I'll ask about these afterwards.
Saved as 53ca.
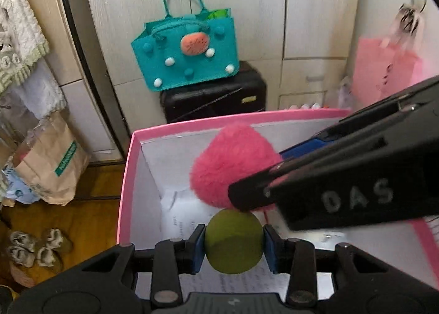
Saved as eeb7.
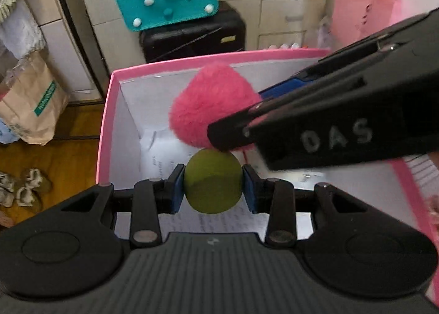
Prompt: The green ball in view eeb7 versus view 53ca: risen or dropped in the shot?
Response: risen

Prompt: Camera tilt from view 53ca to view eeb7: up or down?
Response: down

